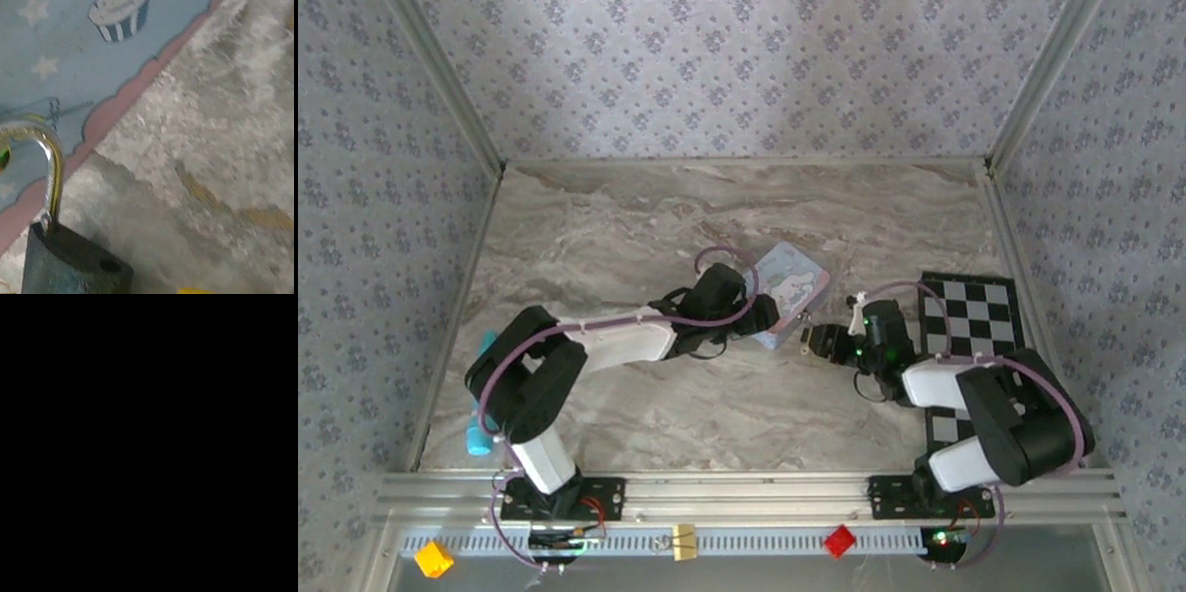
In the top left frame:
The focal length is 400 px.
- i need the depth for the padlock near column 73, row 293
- 98 millimetres
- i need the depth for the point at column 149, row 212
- 111 millimetres
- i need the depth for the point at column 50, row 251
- 102 millimetres
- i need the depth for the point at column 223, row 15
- 115 millimetres
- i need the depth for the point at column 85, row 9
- 88 millimetres
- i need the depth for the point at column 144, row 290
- 106 millimetres
